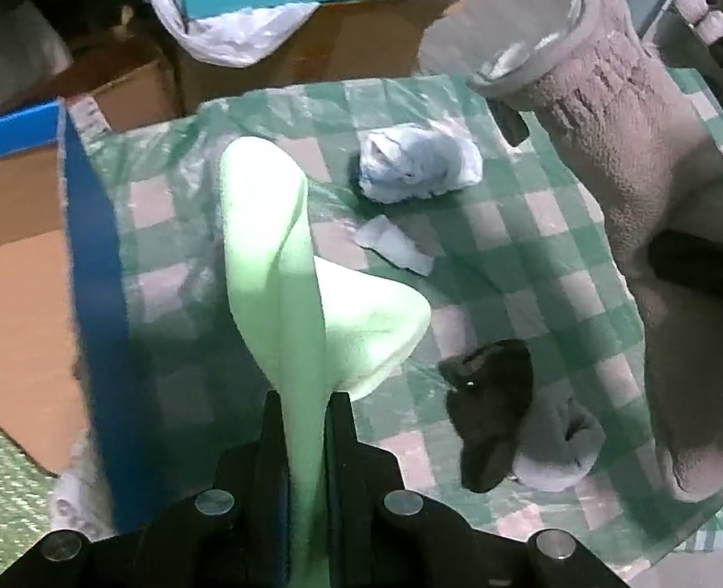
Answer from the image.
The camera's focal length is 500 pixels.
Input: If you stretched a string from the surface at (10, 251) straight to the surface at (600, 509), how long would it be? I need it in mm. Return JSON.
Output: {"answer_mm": 422}
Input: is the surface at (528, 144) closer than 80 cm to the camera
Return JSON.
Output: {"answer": true}
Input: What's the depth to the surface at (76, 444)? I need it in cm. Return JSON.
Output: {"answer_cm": 23.7}
